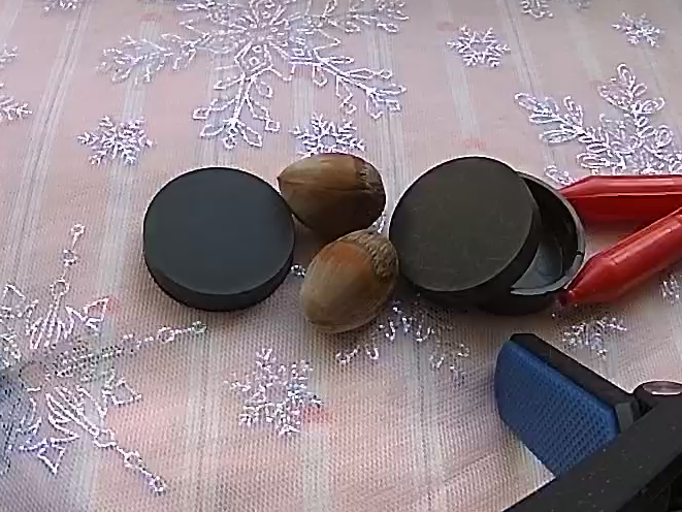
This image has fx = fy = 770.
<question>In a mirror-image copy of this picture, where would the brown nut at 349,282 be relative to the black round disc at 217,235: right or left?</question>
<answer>Left.</answer>
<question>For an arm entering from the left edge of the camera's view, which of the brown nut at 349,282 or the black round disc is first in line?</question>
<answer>The black round disc.</answer>
